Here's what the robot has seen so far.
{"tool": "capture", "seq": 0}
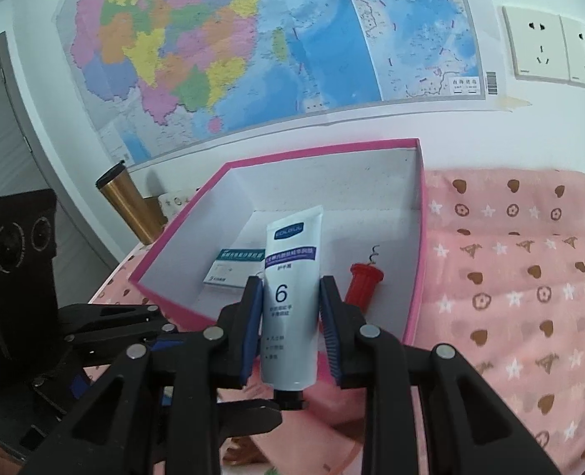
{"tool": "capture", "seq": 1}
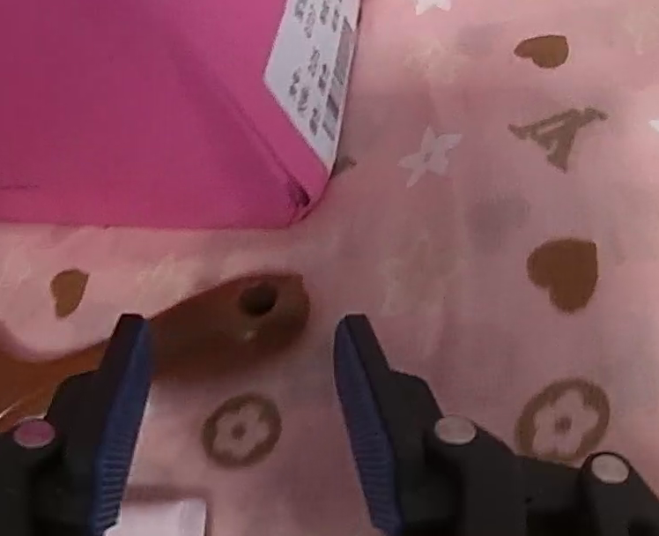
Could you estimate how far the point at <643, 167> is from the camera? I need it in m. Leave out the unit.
0.127
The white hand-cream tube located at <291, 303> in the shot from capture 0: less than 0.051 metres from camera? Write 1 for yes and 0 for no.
0
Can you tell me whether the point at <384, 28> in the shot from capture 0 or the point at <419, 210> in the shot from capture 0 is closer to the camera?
point at <384, 28> in the shot from capture 0
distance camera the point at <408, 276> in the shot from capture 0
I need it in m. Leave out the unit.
0.252
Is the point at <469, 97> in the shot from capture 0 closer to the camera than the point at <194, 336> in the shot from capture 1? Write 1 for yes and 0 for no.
0
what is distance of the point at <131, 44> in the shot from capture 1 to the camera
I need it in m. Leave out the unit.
0.091
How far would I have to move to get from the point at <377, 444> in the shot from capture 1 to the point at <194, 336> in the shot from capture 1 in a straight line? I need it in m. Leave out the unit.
0.068
